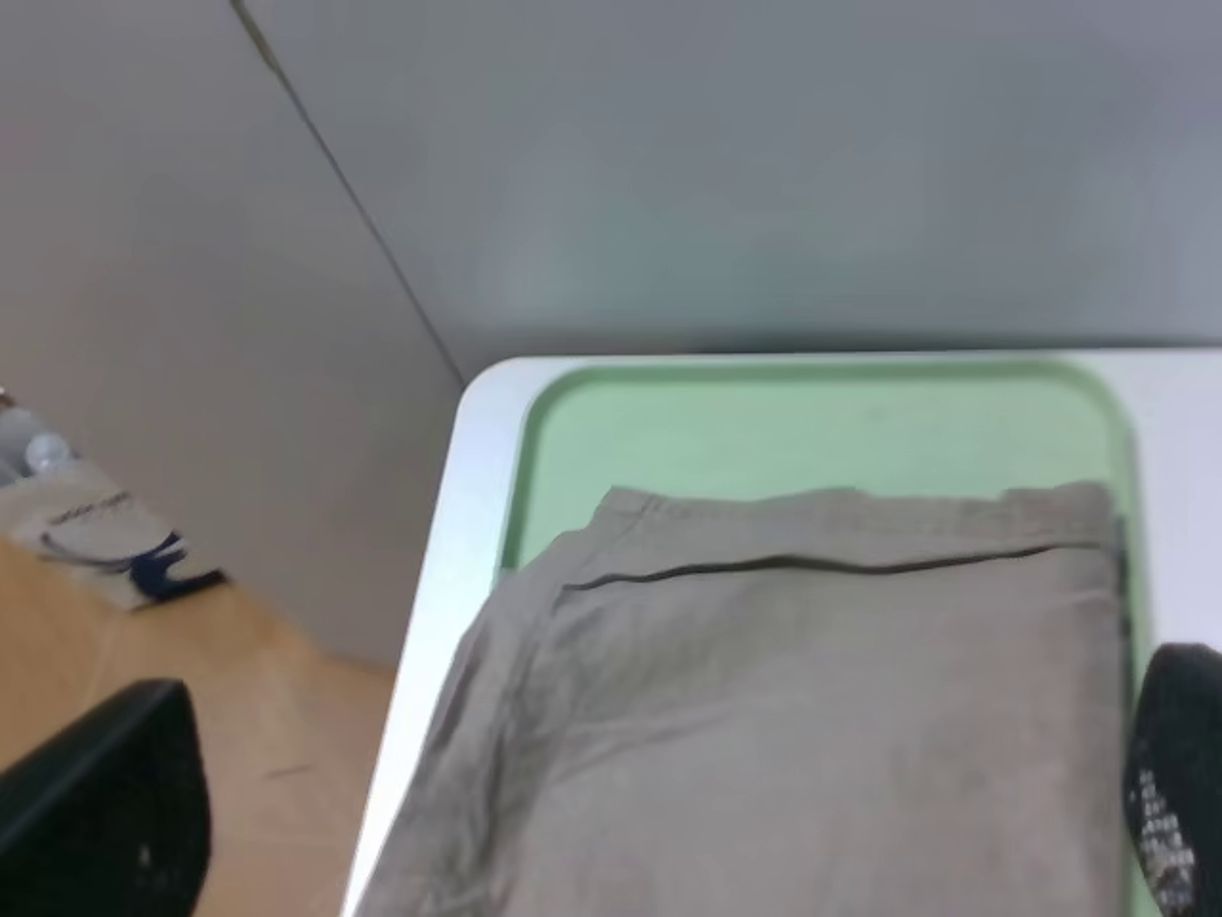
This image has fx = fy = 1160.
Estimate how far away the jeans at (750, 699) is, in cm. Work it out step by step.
Real size ≈ 25.3 cm
Edge pixels: (438, 699), (1123, 699)
Size in pixels = 1123 − 438 = 685 px
Depth = focal length × real size ÷ size in pixels = 1160 × 25.3 ÷ 685 = 42.8 cm
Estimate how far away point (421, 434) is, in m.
0.717
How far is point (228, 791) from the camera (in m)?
1.296
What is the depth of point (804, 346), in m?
0.556
